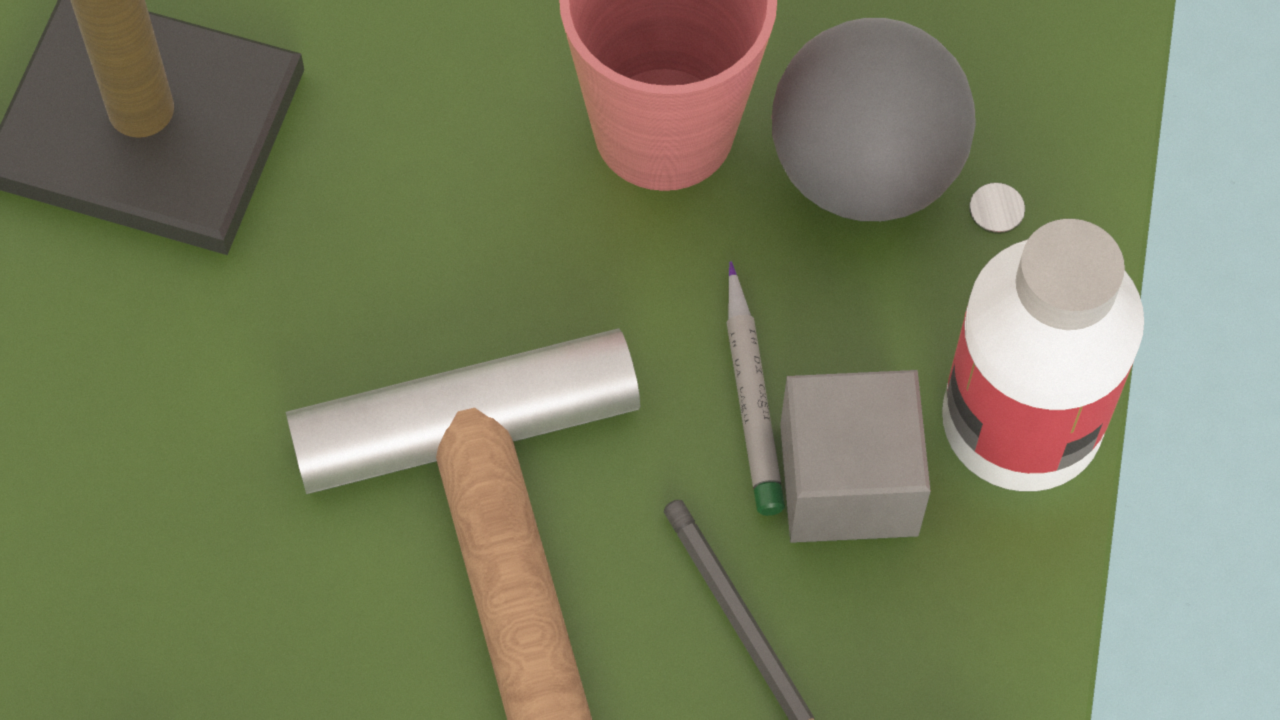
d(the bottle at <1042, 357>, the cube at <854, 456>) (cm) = 7.1
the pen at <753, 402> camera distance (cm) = 92.1
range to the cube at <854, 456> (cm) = 87.9
